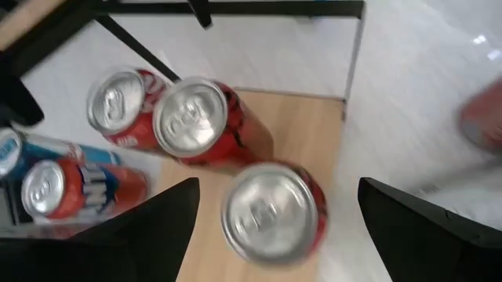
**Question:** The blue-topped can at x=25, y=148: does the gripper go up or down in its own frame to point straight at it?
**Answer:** down

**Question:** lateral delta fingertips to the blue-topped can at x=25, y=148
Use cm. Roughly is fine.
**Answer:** left by 25 cm

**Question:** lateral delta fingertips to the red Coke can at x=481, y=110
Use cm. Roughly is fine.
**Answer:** right by 19 cm

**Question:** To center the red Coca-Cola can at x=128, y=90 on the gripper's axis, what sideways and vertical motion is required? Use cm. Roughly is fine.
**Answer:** left by 10 cm, up by 3 cm

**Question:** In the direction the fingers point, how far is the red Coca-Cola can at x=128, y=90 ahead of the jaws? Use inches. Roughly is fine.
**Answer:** about 4 in

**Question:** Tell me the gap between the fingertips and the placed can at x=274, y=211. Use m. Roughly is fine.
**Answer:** about 0.03 m

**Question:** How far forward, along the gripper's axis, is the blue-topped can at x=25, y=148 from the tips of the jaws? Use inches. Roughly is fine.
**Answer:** about 6 in

